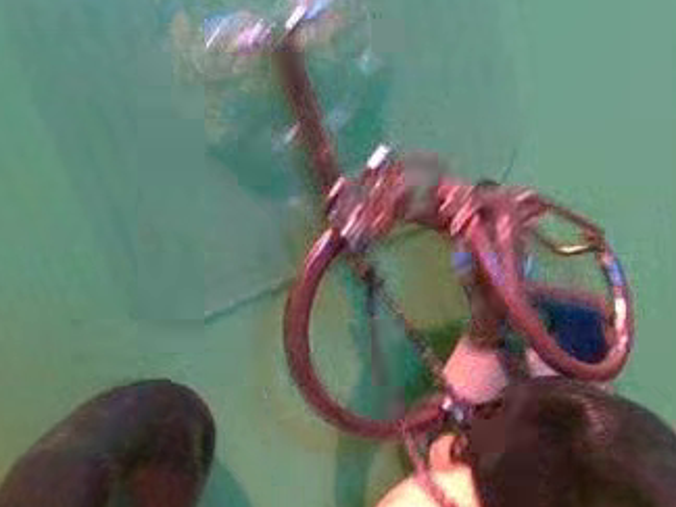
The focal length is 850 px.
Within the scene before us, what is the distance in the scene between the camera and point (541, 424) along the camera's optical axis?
0.298ft

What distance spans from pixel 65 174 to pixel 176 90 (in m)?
0.02

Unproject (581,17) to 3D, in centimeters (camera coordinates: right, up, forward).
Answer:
(3.4, 3.3, 12.7)

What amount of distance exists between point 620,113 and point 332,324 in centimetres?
5.5

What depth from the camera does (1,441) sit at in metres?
0.10

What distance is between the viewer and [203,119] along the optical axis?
0.11m

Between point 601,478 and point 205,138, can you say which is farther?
point 205,138

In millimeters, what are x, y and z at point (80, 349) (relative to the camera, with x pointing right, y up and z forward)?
(-33, -12, 106)

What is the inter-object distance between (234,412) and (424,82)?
51 millimetres

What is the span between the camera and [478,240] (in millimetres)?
111

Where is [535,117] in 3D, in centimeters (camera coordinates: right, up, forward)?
(2.8, 1.9, 12.5)

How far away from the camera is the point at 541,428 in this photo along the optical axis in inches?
3.56

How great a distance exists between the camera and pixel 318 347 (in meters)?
0.12

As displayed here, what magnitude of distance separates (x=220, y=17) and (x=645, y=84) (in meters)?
0.07

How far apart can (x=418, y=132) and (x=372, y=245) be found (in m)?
0.02

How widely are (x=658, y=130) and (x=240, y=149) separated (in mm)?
66

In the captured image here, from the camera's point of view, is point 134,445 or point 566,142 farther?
point 566,142

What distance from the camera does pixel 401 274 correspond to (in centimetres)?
11.7

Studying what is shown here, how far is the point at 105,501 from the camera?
0.07m

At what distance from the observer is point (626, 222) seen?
0.13 meters
